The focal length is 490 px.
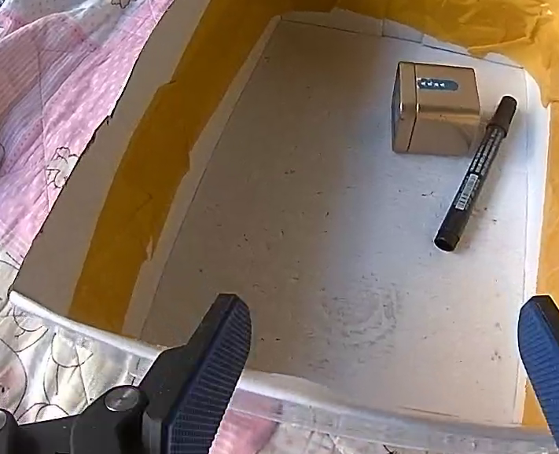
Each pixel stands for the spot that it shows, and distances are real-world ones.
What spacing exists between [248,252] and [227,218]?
0.091ft

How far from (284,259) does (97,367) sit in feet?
0.435

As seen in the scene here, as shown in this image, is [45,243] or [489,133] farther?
[489,133]

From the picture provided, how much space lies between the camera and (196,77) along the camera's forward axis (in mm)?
280

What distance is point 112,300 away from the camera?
23.9 cm

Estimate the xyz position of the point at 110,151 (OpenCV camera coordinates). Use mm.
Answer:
(-79, -32, 212)

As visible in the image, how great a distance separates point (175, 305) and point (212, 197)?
75 millimetres

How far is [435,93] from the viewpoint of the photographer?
0.922ft

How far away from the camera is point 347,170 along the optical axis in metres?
0.315

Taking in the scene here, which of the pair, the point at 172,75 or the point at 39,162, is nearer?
the point at 172,75

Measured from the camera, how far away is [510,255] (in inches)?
10.83

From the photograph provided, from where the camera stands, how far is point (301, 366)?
0.855 ft

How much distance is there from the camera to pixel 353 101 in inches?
13.47

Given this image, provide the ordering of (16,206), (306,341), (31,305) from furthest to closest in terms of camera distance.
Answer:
(16,206) → (306,341) → (31,305)

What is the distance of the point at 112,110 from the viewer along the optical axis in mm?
199

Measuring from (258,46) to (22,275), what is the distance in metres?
0.267

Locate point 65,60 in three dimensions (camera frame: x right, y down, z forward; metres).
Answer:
(-0.201, -0.142, 0.389)

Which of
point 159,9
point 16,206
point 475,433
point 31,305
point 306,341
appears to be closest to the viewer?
point 475,433

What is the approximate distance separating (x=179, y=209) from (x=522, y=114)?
0.256 meters

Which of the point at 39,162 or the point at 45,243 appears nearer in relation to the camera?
the point at 45,243

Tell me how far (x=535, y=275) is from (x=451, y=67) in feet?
0.481

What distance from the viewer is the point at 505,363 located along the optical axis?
0.807 feet

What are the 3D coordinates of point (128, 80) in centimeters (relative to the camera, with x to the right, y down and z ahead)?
(-7.2, -6.4, 20.7)
